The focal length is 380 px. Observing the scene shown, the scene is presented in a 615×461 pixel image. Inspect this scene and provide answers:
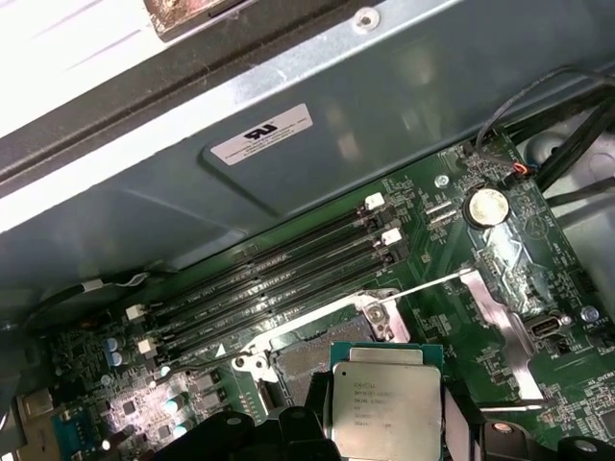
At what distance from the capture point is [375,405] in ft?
0.459

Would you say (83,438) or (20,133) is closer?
(20,133)

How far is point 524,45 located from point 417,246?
108mm

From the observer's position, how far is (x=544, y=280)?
19.8 cm

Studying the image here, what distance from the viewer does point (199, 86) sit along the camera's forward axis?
0.074 metres

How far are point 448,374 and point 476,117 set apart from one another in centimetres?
13.2

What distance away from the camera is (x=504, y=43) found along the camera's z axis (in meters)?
0.121

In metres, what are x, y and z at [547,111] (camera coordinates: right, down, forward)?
(0.140, -0.073, 0.218)

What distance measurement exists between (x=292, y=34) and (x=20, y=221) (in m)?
0.067

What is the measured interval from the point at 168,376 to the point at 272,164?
0.154 metres

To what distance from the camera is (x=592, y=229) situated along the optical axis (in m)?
0.209

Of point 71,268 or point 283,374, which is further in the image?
point 283,374

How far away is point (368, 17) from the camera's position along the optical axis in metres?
0.070

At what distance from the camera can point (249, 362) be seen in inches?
8.50

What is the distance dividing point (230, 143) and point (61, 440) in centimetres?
21.7

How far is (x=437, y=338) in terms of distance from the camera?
20.3 centimetres

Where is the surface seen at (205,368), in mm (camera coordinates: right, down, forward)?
(-58, 75, 219)

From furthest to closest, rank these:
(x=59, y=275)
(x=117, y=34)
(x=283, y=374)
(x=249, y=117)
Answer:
(x=117, y=34) > (x=283, y=374) > (x=59, y=275) > (x=249, y=117)

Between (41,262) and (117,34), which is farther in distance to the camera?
(117,34)

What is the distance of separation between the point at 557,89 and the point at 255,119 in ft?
0.591

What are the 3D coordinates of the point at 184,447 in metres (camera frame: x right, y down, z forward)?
(-0.031, 0.053, 0.095)

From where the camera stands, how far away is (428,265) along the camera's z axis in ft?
0.681

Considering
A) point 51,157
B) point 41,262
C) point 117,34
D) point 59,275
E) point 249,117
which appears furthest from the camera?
point 117,34
